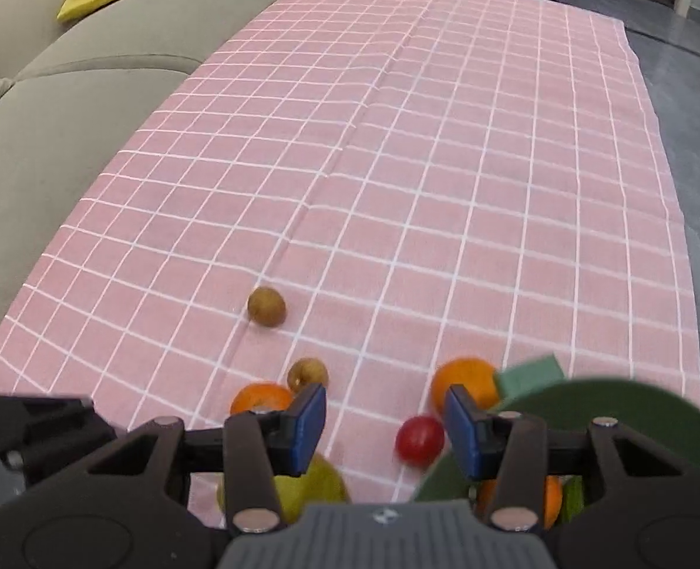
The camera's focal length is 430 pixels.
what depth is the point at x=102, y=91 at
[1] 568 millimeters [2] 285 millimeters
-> 1
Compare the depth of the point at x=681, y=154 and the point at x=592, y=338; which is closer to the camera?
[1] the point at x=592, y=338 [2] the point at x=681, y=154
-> 1
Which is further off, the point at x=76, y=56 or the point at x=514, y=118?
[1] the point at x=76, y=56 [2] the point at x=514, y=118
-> 1
